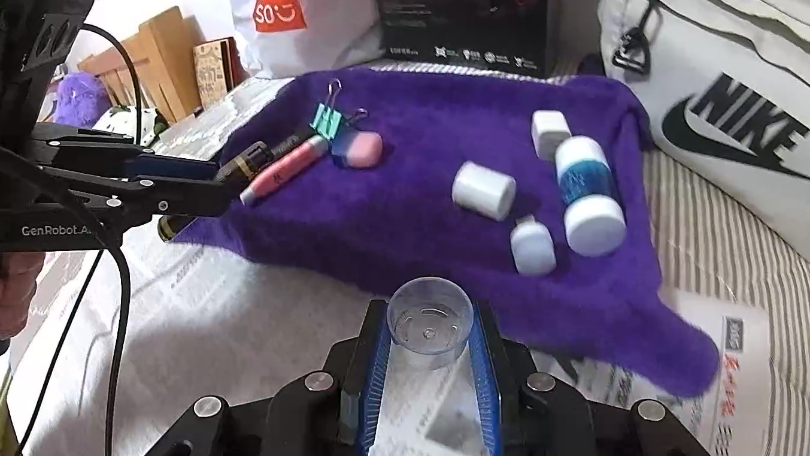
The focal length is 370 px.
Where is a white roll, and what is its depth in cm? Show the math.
Position in the image: (481, 190)
Edge pixels: (476, 211), (491, 170)
Apparent size = sqrt((491 - 476)**2 + (211 - 170)**2) = 44 px
Real size ~ 2.7 cm
Distance from the camera = focal length * real size / apparent size = 370 * 2.7 / 44 = 22.7 cm
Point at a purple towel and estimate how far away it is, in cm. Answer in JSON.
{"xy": [381, 228], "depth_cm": 24.1}
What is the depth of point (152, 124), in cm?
93.9
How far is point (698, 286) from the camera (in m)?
0.183
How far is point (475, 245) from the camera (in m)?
0.222
